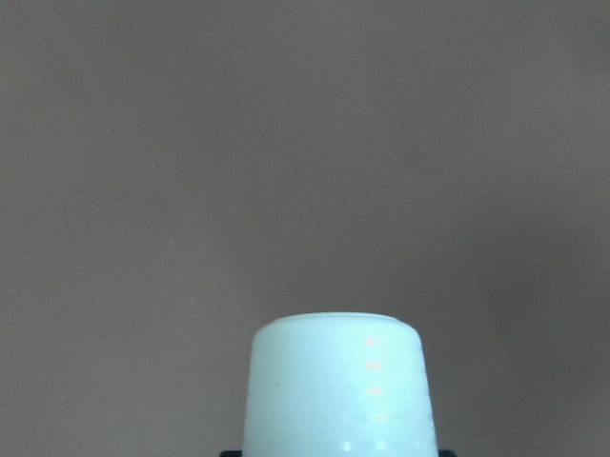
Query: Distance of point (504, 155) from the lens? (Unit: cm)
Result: About 29.4 cm from the camera.
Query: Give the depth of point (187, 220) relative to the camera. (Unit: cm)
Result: 29.1 cm, roughly.
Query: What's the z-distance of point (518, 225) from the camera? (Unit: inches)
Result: I'd say 11.9 in.
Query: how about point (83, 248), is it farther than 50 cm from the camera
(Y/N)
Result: N
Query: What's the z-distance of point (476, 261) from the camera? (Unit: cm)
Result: Maybe 30.5 cm.
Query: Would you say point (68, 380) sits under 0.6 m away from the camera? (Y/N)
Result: Y
